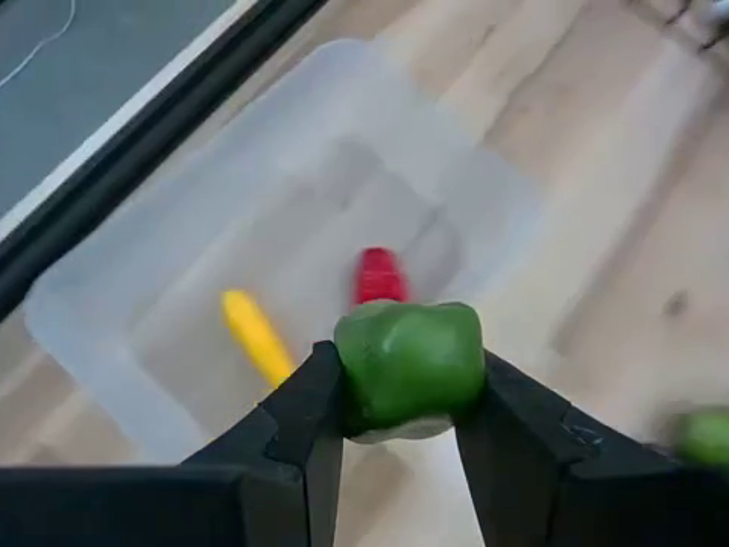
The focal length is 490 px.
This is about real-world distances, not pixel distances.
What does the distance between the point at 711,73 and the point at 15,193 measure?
4.177 feet

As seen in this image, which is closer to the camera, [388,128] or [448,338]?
[448,338]

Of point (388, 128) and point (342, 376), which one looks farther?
point (388, 128)

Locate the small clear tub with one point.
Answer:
[170, 274]

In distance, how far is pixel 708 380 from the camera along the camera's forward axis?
0.27m

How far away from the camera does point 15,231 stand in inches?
9.29

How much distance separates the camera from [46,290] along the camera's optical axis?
0.23m

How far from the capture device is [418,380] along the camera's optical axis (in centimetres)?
8.4

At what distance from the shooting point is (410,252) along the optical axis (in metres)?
0.27

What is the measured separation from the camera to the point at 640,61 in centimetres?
31.8

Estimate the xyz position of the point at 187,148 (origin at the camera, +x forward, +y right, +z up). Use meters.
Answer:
(0.273, -0.099, 0.070)

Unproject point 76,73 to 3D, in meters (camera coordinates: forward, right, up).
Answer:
(1.170, -0.697, 0.483)

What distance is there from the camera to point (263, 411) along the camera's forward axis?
7.3cm

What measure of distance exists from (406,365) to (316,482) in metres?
0.03

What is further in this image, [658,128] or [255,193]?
[658,128]

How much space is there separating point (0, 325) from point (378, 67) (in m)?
0.25

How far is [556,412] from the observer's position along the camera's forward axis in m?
0.07

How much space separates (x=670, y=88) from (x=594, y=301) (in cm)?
15.4
